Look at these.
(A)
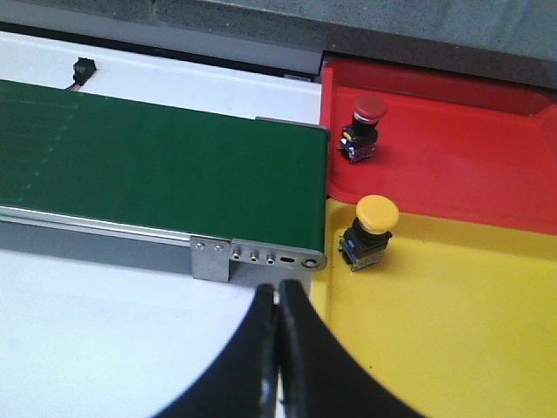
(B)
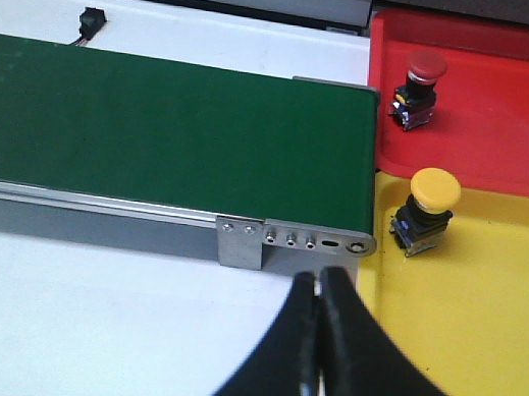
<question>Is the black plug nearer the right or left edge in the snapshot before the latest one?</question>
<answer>Left.</answer>
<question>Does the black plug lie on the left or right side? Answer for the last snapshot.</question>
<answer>Left.</answer>
